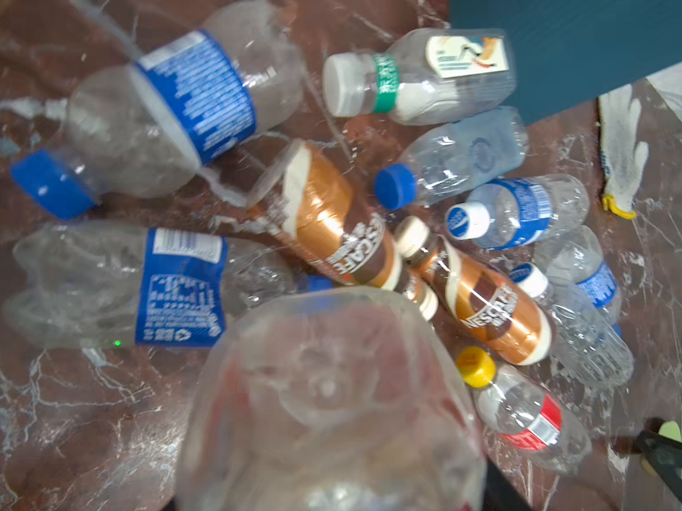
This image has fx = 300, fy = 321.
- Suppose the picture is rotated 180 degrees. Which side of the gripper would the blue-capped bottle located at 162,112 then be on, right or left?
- right
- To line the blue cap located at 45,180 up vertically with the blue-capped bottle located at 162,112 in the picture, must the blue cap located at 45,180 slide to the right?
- yes
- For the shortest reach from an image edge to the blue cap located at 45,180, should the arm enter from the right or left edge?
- left
